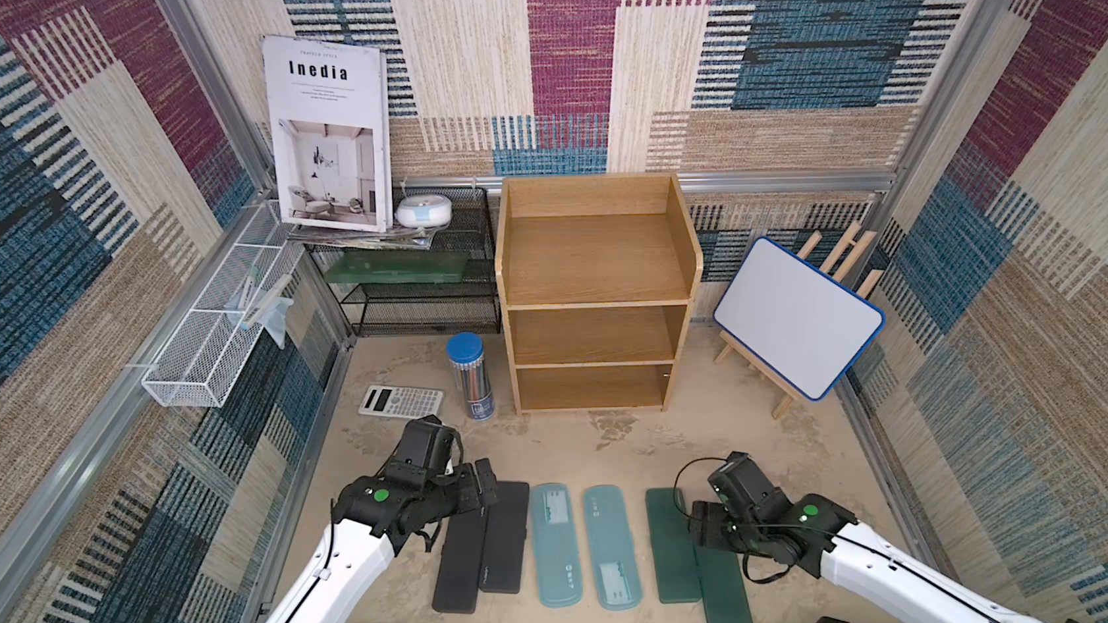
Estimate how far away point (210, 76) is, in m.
0.78
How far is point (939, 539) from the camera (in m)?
0.91
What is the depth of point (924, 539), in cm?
93.9
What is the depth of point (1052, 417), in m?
0.68
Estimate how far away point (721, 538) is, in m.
0.73
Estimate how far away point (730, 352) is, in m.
1.11
